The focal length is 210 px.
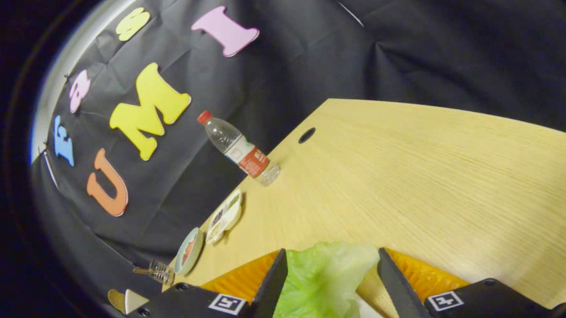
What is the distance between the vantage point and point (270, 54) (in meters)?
0.712

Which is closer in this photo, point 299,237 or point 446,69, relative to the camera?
point 299,237

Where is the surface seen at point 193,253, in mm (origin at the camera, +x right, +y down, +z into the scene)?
(-281, 300, 487)

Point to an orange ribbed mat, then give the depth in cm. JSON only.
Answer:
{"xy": [427, 278], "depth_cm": 7.1}

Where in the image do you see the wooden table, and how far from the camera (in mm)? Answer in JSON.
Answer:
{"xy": [465, 182], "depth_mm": 105}

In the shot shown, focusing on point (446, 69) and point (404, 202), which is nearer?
point (404, 202)

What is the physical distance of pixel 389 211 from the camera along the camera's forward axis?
5.94 inches

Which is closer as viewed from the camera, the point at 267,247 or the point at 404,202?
the point at 404,202

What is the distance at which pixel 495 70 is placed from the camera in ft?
0.899

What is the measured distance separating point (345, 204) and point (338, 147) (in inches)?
5.60

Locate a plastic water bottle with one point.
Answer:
(239, 148)

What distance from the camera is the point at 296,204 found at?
0.953 ft

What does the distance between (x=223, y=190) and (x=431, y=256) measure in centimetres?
83.2

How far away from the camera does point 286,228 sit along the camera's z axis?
0.857 feet

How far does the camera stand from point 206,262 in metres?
0.421

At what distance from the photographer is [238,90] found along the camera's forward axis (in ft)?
2.441

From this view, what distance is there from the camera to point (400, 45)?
0.556 meters

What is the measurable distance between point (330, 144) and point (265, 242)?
219 millimetres

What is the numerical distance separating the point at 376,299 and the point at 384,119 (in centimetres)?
27.1

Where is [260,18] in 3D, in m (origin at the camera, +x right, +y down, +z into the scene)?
(-0.150, -0.655, 0.648)
